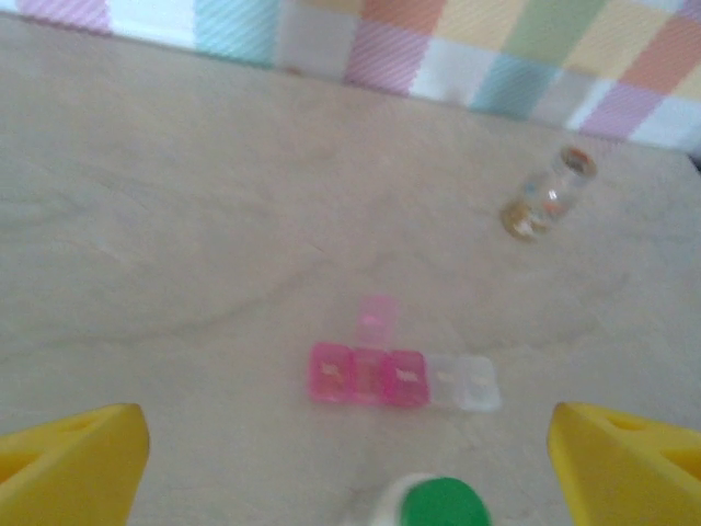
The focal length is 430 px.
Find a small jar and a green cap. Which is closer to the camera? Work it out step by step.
Small jar: at (551, 191), depth: about 40.8 cm
Green cap: at (439, 501), depth: about 19.1 cm
Compare the depths: 19.1 < 40.8
Answer: green cap
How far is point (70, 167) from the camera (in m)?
0.362
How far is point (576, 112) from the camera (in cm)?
59.1
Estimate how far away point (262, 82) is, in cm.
49.1
